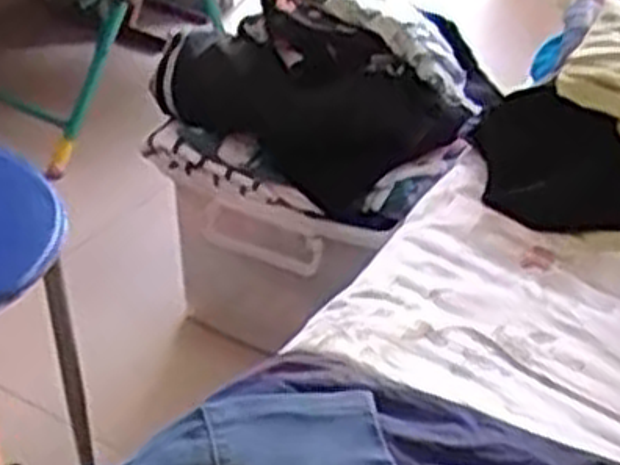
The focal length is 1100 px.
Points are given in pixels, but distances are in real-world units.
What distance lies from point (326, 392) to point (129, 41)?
1497 millimetres

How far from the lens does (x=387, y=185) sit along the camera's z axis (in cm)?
130.0

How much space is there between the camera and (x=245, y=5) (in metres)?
2.213

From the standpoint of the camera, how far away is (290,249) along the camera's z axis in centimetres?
135.0

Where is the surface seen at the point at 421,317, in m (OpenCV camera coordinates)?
(0.090, 0.068, 0.873)

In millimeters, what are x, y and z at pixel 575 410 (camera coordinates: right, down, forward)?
(195, 131, 799)

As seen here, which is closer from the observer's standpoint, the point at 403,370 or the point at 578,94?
the point at 403,370

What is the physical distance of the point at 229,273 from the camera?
1.460m

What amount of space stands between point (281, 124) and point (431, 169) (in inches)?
7.51

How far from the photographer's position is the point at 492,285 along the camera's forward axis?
908mm

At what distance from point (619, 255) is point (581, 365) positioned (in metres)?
0.167

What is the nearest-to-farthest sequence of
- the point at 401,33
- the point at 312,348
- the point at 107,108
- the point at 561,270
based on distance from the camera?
the point at 312,348 → the point at 561,270 → the point at 401,33 → the point at 107,108

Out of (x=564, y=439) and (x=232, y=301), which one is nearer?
(x=564, y=439)

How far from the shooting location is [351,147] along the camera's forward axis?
4.289ft

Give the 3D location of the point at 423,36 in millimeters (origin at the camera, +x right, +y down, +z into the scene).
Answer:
(134, -230, 1297)

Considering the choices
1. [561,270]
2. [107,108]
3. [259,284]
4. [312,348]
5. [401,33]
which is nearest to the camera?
[312,348]

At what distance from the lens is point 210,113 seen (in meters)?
1.388

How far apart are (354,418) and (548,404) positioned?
6.01 inches

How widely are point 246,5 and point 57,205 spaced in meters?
1.199

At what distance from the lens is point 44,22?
7.308ft

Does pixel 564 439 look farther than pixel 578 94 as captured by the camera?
No

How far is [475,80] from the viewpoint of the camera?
4.587 ft

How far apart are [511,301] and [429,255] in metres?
0.084
